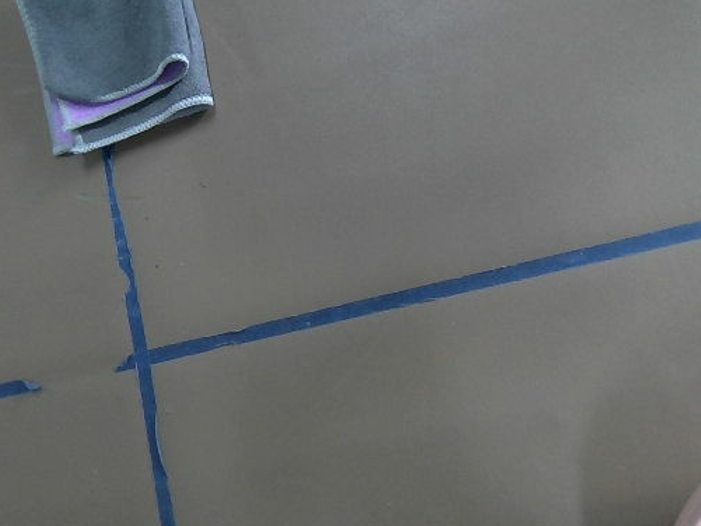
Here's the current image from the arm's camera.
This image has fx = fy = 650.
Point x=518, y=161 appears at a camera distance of 39.4 cm.
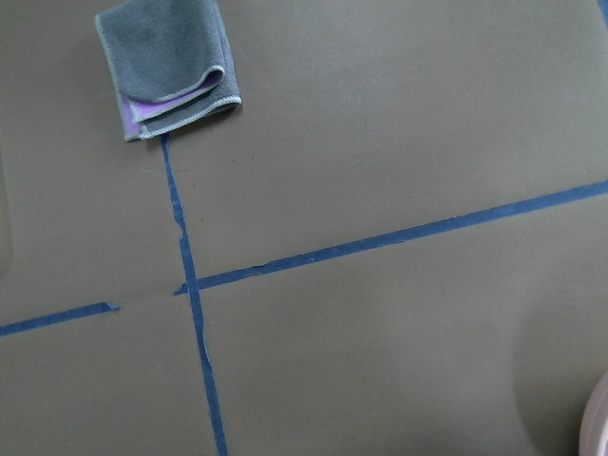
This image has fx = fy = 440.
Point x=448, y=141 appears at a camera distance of 37.4 cm.
